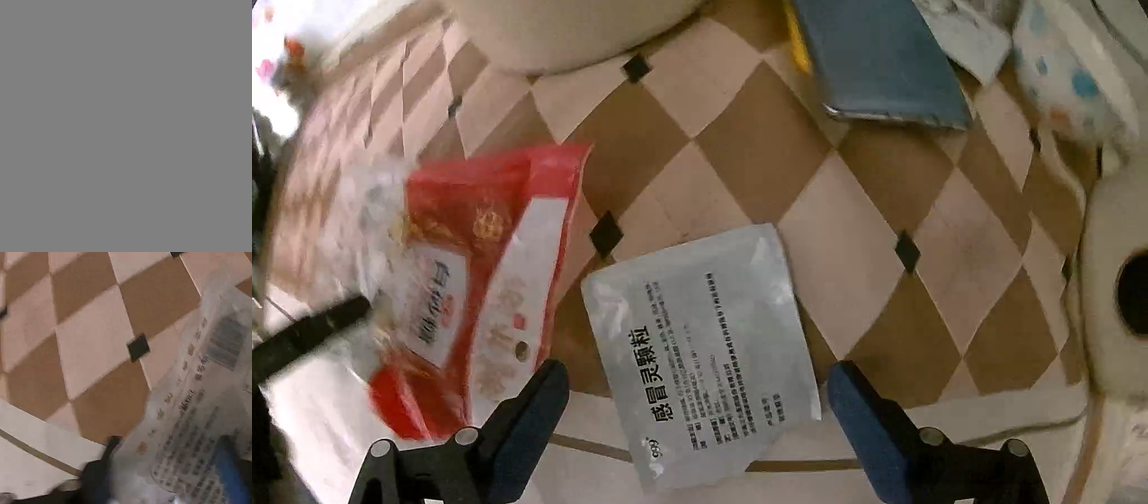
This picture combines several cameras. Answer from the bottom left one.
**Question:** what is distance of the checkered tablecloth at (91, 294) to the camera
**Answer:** 157 mm

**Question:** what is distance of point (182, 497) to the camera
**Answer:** 110 mm

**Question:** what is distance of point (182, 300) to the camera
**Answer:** 143 mm

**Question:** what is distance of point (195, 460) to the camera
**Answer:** 113 mm

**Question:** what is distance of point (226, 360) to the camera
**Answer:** 120 mm

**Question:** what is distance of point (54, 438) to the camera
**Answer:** 141 mm

